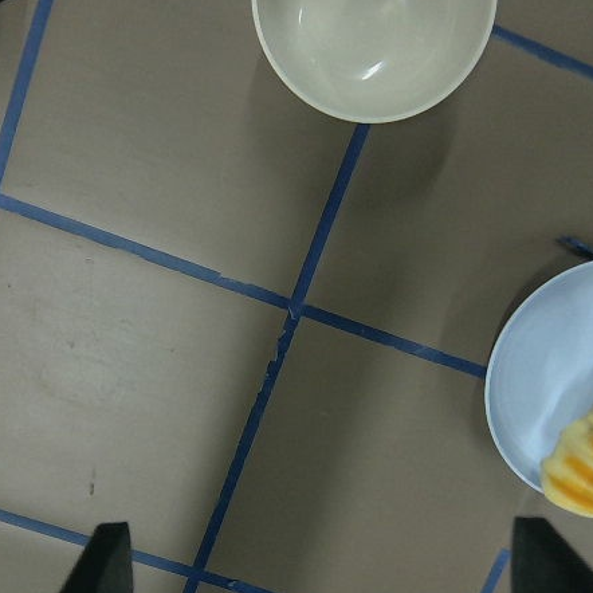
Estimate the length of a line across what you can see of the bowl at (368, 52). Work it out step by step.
Actual size ≈ 13.4 cm
Opposite edges: (266, 54), (480, 54)
Size in pixels = 480 − 266 = 214 px
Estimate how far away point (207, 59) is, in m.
0.446
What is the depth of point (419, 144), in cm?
46.4
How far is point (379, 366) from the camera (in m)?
0.494
